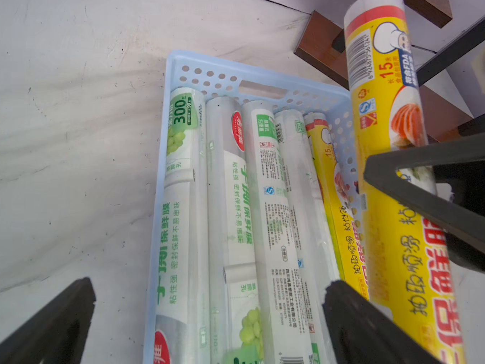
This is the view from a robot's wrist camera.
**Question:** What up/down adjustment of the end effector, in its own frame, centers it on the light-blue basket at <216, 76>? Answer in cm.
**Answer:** The up/down move of the end effector in its own frame that lines it up with the light-blue basket at <216, 76> is 4 cm up.

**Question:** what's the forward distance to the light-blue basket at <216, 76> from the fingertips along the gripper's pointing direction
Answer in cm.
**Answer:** Ignoring sideways offset, the light-blue basket at <216, 76> is ahead of the fingertips along the gripper's axis by 24 cm.

